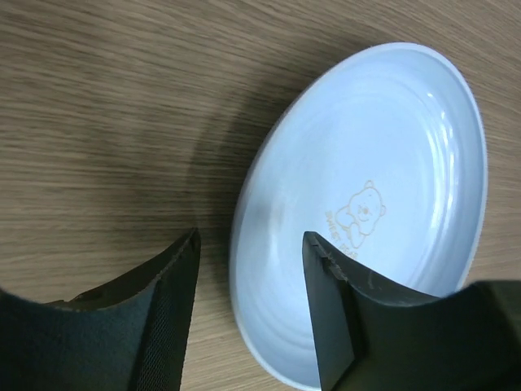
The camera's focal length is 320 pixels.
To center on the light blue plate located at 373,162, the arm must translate right.
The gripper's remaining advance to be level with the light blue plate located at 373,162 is 6 centimetres.
